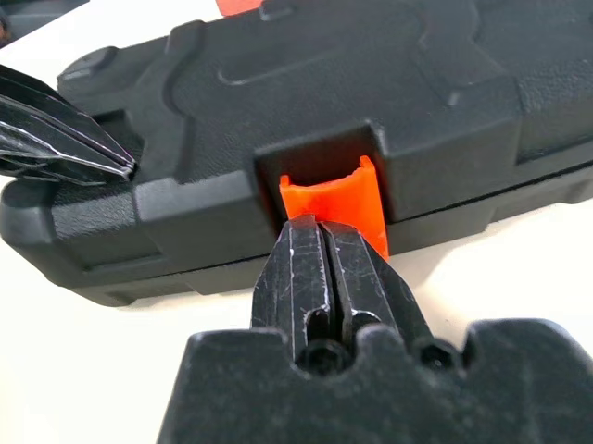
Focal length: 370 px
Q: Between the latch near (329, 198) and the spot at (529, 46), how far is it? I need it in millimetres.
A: 78 mm
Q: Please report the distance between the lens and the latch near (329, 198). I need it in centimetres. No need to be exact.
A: 10 cm
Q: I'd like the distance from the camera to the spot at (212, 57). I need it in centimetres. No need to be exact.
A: 15 cm
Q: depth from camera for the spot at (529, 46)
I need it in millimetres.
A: 111 mm
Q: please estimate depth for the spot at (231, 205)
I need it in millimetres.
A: 108 mm
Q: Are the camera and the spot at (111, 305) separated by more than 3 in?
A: Yes
